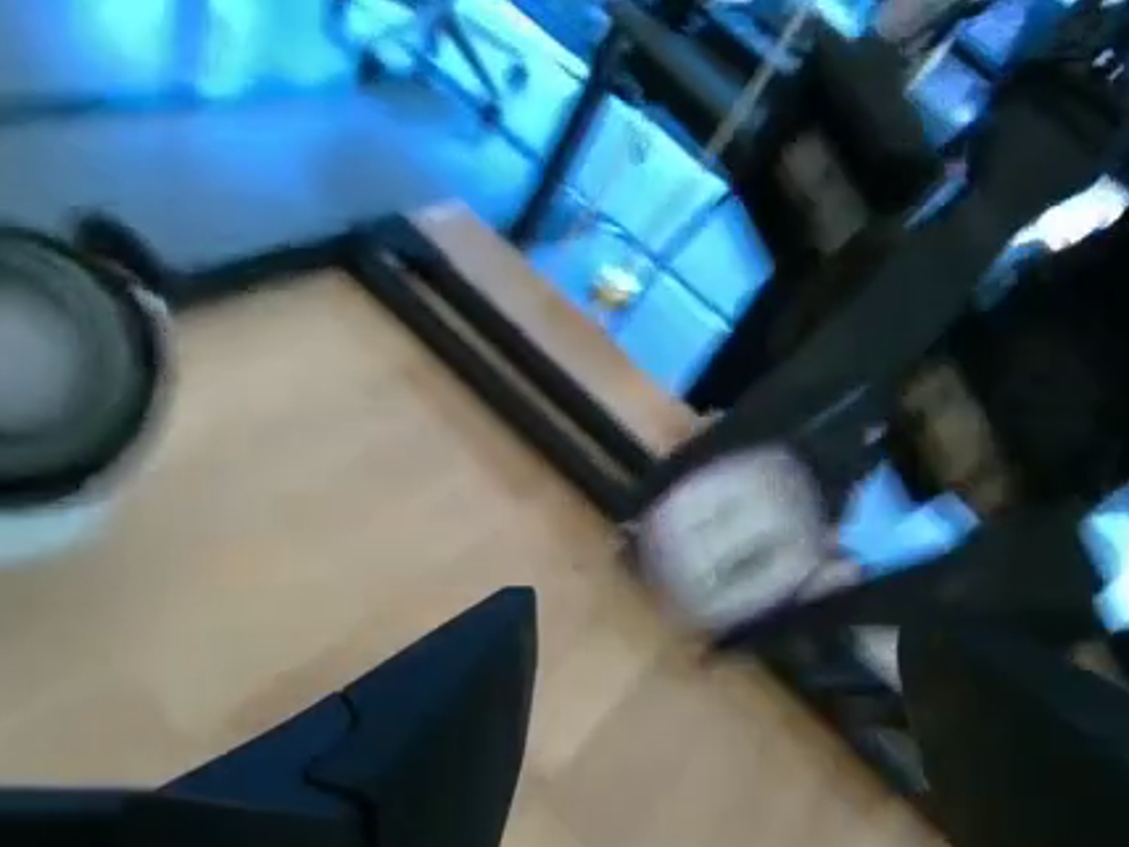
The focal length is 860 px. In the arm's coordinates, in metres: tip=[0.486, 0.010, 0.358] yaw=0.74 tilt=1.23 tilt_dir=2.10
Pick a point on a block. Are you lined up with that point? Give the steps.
Block: pixel (724, 539)
Spot straight below the gripper: below the picture
Offset right in the picture ≈ 0.019 m
Offset up in the picture ≈ 0.040 m
Picture right, in the arm's axes = (cos(yaw), sin(yaw)) = (cos(0.74), sin(0.74)) = (0.738, 0.674)
Picture up, in the arm's axes = (-sin(yaw), cos(yaw)) = (-0.674, 0.738)
Move = offset right × picture right + offset up × picture up = 0.019 × (0.738, 0.674) + 0.040 × (-0.674, 0.738) = (-0.013, 0.042) m
New position = tip + move = (0.486, 0.010) + (-0.013, 0.042) = (0.473, 0.052) m
Length of the move = √((-0.013)² + 0.042²) = 0.044 m
Lined up (within 0.02 m)? 0.044 ≥ 0.02, so no
